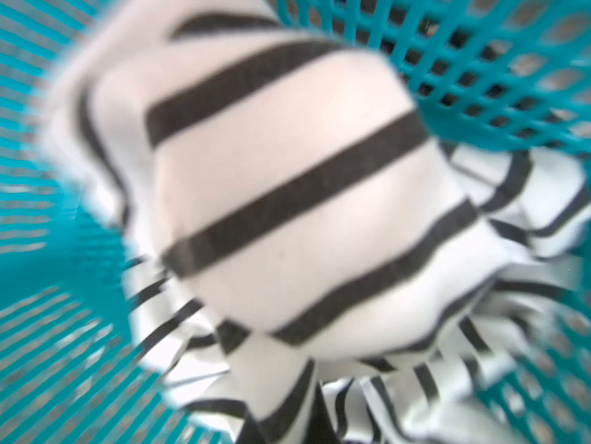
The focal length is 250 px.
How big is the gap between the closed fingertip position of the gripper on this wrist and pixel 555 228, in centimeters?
10.7

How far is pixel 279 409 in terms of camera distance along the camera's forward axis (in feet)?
0.203

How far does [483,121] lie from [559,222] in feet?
0.142

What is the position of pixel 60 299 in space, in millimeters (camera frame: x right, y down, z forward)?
(-161, 49, 165)

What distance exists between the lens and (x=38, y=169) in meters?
0.158

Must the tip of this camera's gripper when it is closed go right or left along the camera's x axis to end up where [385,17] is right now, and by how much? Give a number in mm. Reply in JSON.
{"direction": "right", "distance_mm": 35}

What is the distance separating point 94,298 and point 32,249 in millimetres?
56

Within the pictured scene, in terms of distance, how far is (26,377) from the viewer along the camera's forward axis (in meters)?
0.129

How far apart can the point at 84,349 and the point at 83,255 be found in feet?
0.239

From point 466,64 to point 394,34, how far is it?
0.027 meters

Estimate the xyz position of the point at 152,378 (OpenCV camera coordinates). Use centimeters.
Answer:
(-8.9, 9.1, 15.2)

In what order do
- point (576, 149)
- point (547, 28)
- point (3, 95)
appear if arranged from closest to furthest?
1. point (547, 28)
2. point (576, 149)
3. point (3, 95)

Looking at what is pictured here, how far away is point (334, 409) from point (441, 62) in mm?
144

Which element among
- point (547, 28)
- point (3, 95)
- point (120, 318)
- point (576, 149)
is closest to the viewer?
point (547, 28)

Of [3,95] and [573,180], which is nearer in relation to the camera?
[573,180]

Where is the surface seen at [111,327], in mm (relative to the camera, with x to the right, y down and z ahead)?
(-124, 66, 164)

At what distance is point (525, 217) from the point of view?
3.64 inches

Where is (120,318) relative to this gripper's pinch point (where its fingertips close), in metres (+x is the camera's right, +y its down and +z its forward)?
(-0.119, 0.013, 0.076)

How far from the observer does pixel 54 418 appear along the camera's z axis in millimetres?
123

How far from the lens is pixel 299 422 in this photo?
6.1 cm

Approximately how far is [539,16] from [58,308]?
26.7 centimetres

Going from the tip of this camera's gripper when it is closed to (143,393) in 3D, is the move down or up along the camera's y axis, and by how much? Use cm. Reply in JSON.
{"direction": "down", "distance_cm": 4.6}

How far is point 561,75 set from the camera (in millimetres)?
83

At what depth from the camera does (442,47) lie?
0.284 feet

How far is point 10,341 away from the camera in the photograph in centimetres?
13.8

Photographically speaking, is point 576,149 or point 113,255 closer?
point 576,149
